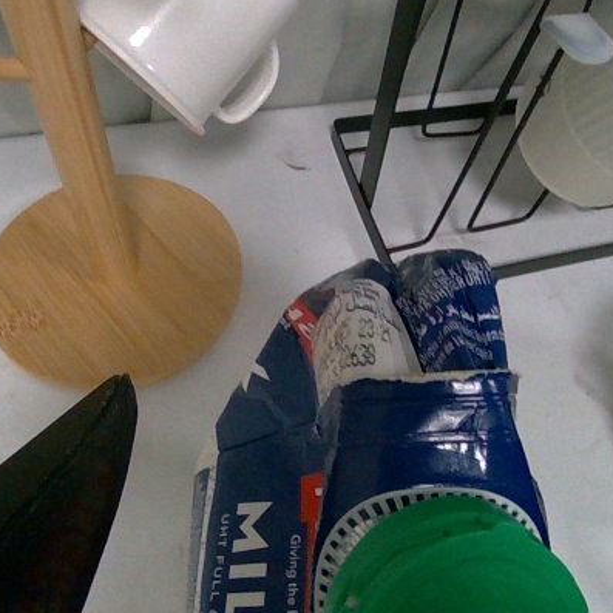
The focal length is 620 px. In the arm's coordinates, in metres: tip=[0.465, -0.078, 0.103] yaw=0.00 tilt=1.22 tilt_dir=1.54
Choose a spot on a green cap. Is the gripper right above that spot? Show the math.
Green cap: at (450, 555)
Going straight down, the gripper lands at: (375, 381)
Error right in the picture ≈ 0.002 m
Error up in the picture ≈ -0.033 m
Picture right, in the arm's axes = (cos(yaw), sin(yaw)) = (cos(0.00), sin(0.00)) = (1.000, 0.000)
Picture up, in the arm's axes = (-sin(yaw), cos(yaw)) = (0.000, 1.000)
Move = error right × picture right + error up × picture up = 0.002 × (1.000, 0.000) + (-0.033) × (0.000, 1.000) = (0.002, -0.033) m
Goal = tip + move = (0.465, -0.078) + (0.002, -0.033) = (0.467, -0.111) m
Length of the move = √(0.002² + (-0.033)²) = 0.033 m
Lined up (within 0.02 m)? 0.033 ≥ 0.02, so no
